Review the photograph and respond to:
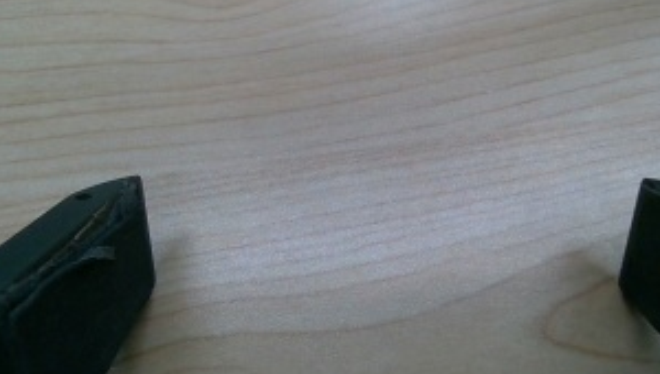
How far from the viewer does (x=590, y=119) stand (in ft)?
0.363

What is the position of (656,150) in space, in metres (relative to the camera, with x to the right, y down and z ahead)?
(0.074, -0.008, 0.107)

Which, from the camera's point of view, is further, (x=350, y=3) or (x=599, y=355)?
(x=350, y=3)

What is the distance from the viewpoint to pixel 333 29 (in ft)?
0.404

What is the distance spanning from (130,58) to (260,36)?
33 mm

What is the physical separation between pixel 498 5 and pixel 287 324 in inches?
3.83

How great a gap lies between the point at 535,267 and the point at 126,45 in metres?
0.111

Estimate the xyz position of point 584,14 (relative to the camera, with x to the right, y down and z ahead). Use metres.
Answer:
(0.067, -0.045, 0.124)

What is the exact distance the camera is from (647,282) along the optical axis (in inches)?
3.07

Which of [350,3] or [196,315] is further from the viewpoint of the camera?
[350,3]

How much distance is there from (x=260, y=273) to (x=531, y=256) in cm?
5.6

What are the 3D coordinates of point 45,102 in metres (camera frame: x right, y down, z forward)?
(-0.069, -0.021, 0.116)

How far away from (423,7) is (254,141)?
0.058 meters

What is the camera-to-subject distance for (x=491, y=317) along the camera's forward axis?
0.305ft

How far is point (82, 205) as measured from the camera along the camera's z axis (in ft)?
0.240

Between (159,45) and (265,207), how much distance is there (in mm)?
54

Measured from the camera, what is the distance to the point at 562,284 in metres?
0.095

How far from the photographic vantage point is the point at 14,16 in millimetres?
128

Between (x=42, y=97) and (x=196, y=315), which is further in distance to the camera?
(x=42, y=97)

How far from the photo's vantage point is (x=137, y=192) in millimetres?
81

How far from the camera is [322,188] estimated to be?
0.105 m
